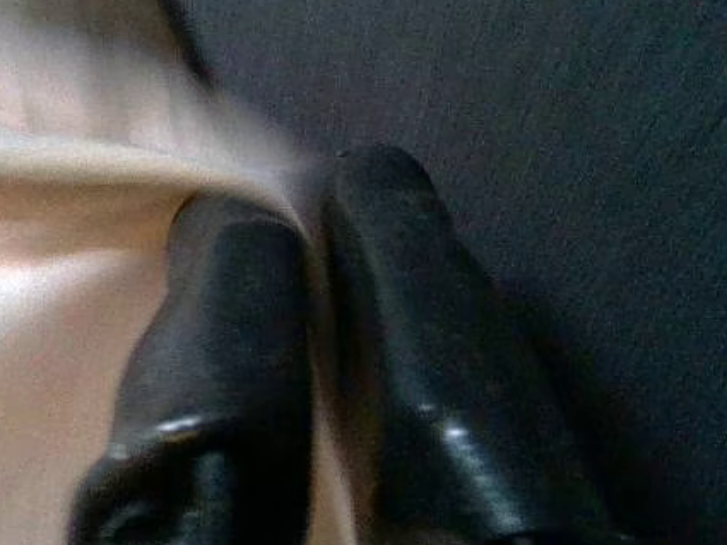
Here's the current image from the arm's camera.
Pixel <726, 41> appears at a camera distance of 12 centimetres.
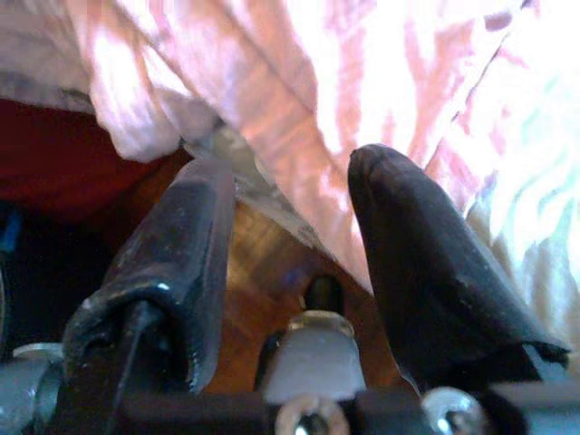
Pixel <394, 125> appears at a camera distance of 24 centimetres.
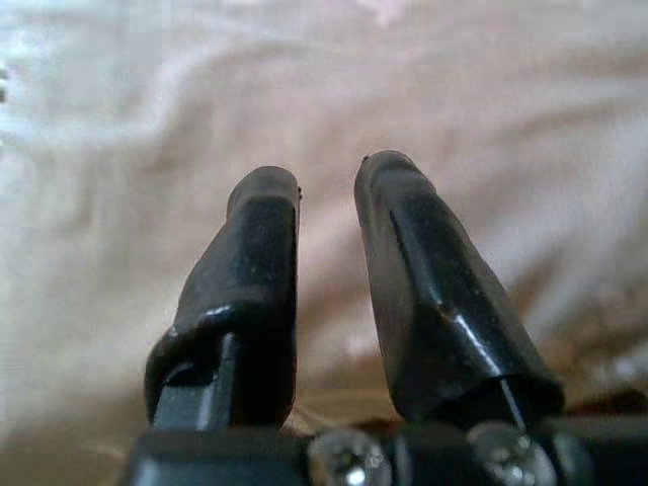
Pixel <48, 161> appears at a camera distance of 18 centimetres.
